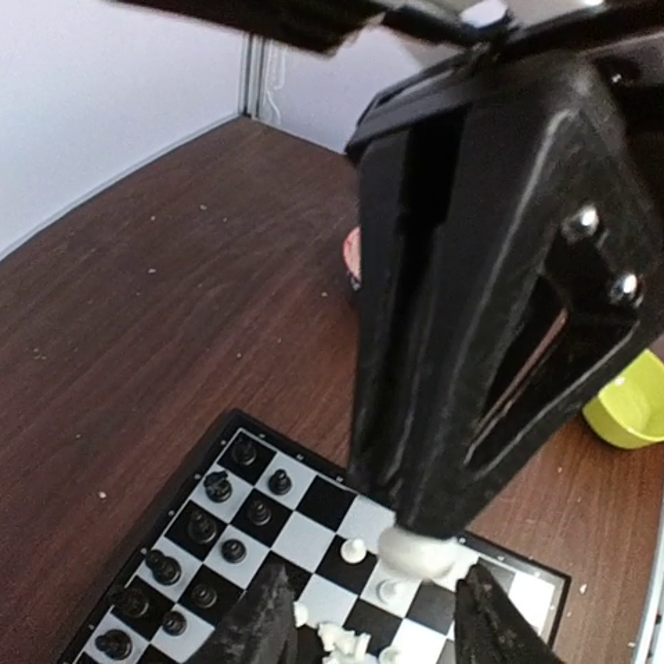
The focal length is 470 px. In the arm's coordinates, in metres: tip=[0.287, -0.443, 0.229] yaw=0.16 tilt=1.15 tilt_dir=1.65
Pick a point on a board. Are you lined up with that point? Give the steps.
Board: pixel (320, 512)
Spot straight below the gripper: (315, 644)
Gap right in the image ~ -0.002 m
Gap up in the image ~ 0.089 m
Image right, in the arm's axes = (cos(yaw), sin(yaw)) = (cos(0.16), sin(0.16)) = (0.987, 0.159)
Image up, in the arm's axes = (-sin(yaw), cos(yaw)) = (-0.159, 0.987)
Move = gap right * image right + gap up * image up = -0.002 * (0.987, 0.159) + 0.089 * (-0.159, 0.987) = (-0.016, 0.088) m
Target = tip + move = (0.287, -0.443) + (-0.016, 0.088) = (0.271, -0.355) m
Length of the move = sqrt((-0.016)**2 + 0.088**2) = 0.089 m
Lined up (within 0.02 m)? 0.089 >= 0.02, so no
